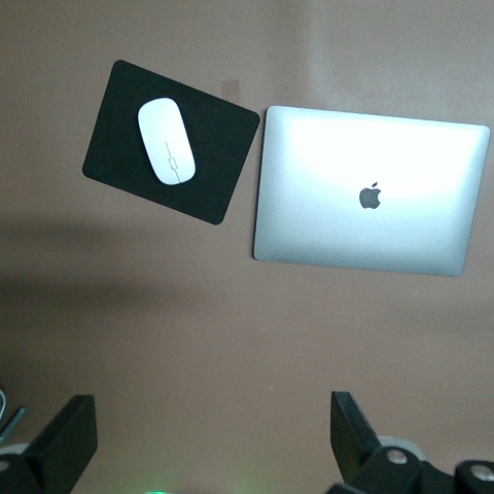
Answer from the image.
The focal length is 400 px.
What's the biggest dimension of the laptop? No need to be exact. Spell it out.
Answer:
Three hundred millimetres
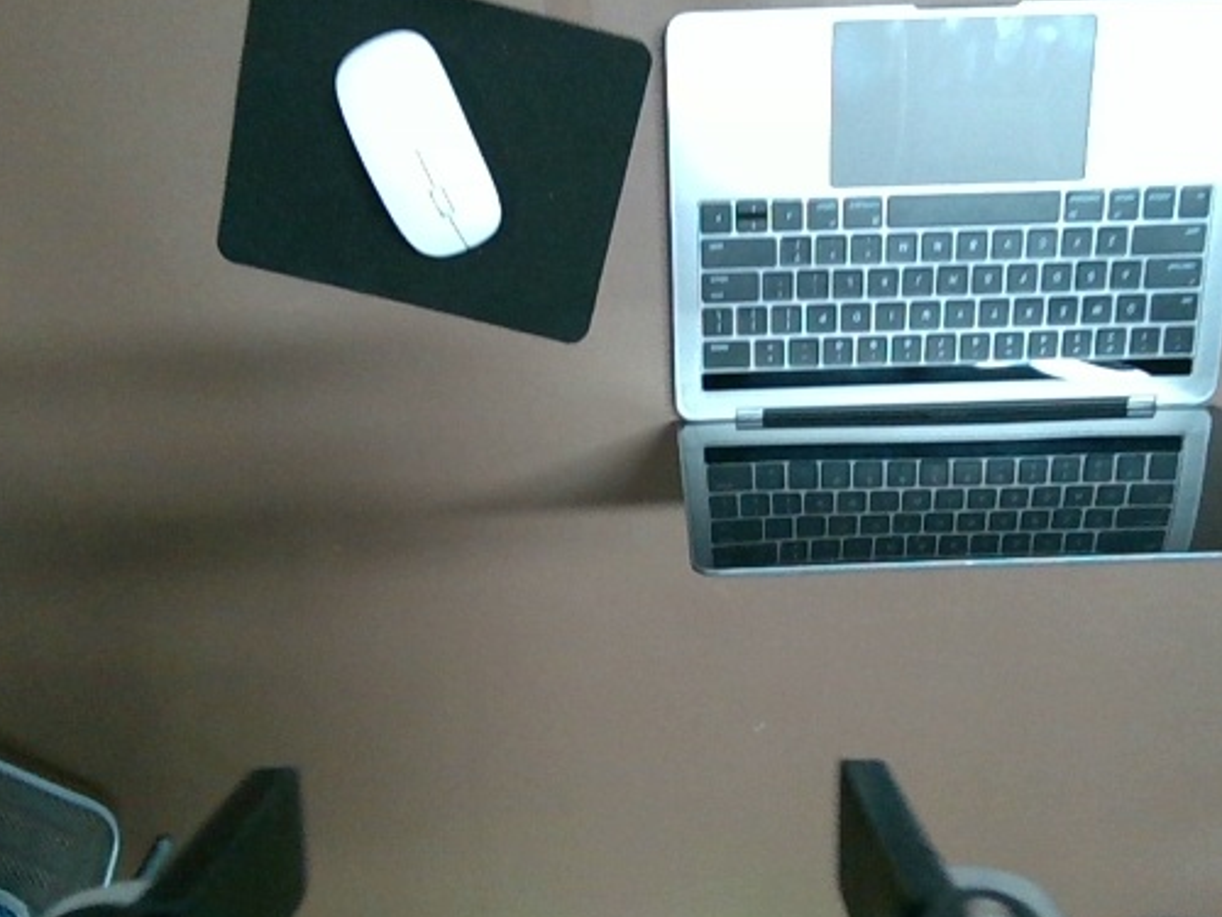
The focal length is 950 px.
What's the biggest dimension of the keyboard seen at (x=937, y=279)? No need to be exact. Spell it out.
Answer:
Two hundred seventy-one millimetres
